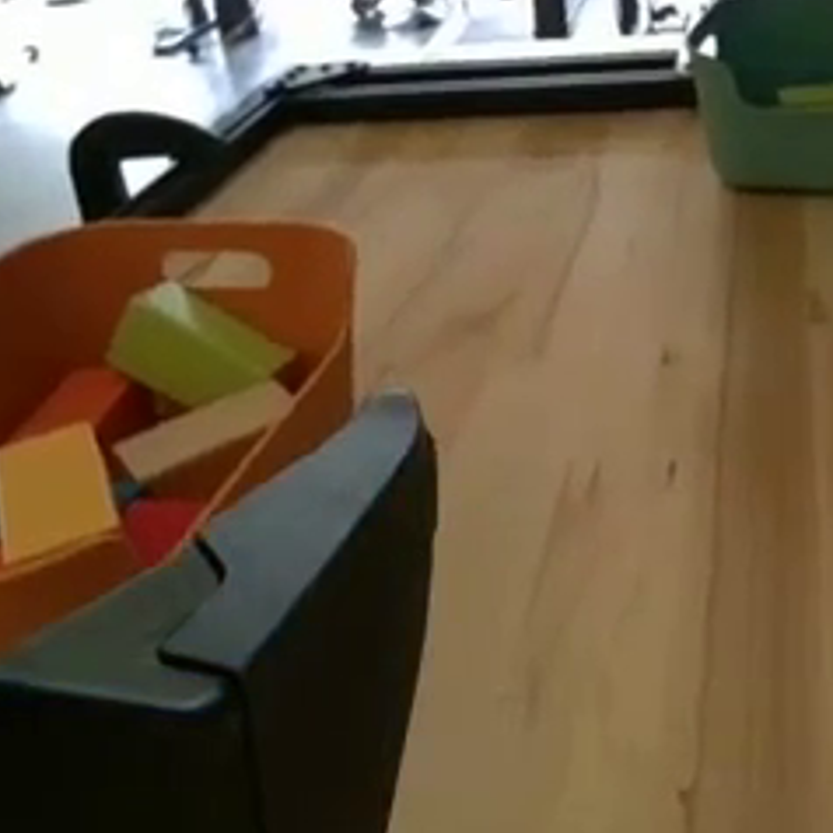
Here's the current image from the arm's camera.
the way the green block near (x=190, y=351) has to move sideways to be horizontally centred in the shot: right.
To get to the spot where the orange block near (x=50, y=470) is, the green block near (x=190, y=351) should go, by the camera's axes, 13 mm to the left, 26 mm down and 82 mm back.
